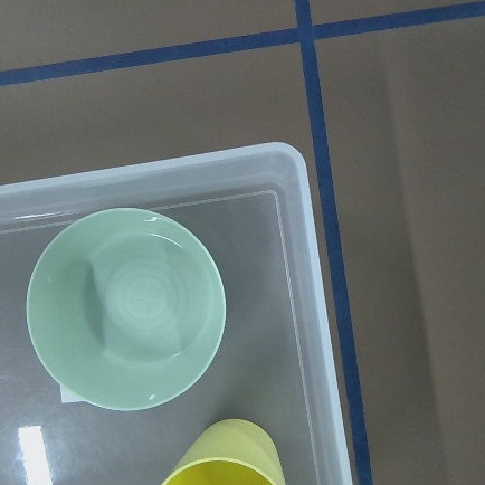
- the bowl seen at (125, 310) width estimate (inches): 5
